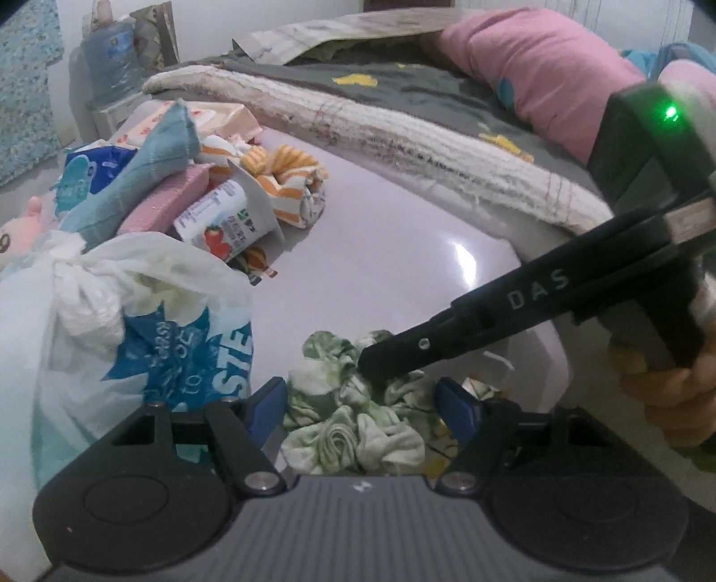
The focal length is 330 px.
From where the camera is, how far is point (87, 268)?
11.8 cm

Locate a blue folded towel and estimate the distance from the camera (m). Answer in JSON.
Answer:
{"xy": [147, 166], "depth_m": 0.175}

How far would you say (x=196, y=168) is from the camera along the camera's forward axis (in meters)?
0.199

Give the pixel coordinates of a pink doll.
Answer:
(18, 232)

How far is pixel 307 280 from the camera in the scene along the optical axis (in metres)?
0.213

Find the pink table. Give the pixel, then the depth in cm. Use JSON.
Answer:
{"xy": [402, 251], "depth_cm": 22.8}

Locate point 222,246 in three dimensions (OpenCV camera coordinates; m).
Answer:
(-0.089, -0.037, 0.199)

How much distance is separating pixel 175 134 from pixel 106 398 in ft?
0.568

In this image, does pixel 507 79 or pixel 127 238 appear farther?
pixel 507 79

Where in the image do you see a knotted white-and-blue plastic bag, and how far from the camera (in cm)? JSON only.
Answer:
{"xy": [134, 327], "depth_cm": 11.9}

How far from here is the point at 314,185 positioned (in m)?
0.229

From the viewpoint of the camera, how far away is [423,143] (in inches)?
10.73

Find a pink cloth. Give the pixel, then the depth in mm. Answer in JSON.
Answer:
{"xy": [165, 206], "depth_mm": 184}

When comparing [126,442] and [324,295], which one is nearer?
[126,442]

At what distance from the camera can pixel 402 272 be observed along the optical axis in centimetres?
21.8

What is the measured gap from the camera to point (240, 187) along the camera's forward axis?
0.649 feet

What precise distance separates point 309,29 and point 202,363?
0.673 m

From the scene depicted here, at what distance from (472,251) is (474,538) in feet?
0.697

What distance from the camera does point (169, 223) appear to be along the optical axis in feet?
0.618

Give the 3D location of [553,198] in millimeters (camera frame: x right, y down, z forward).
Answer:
(157, -88, 230)

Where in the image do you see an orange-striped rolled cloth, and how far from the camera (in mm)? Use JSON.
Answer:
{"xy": [295, 183], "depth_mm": 212}

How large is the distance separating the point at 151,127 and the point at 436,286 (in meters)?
0.344

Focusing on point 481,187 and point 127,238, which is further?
point 481,187
